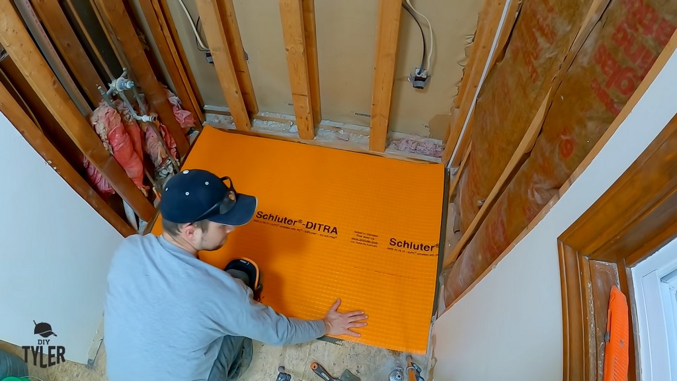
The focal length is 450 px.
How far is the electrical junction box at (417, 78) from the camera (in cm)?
193.9
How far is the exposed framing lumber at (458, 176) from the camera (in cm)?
207.6
